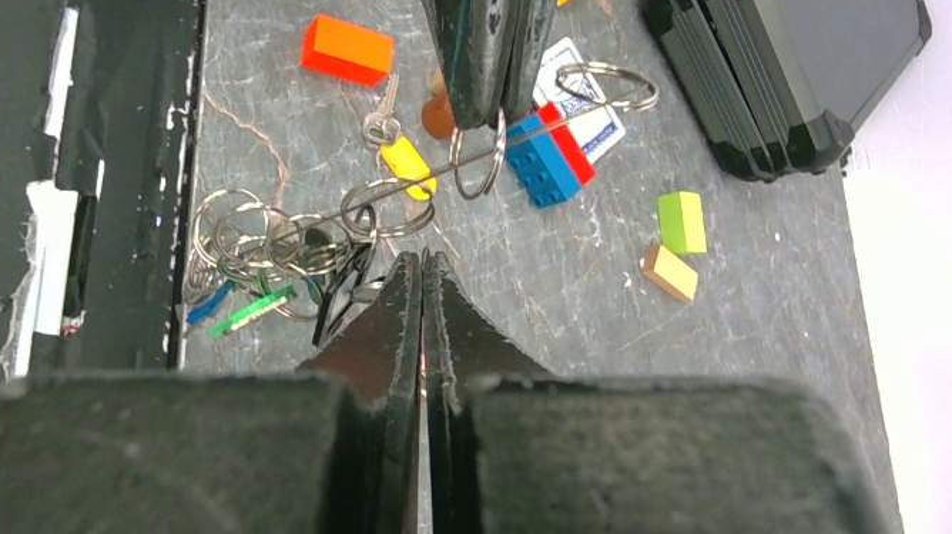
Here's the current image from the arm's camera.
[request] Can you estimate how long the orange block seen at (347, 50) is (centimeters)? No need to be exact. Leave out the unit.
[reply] 6
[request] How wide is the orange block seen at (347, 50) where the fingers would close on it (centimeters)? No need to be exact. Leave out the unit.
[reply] 3
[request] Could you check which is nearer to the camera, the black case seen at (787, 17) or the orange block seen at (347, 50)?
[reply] orange block
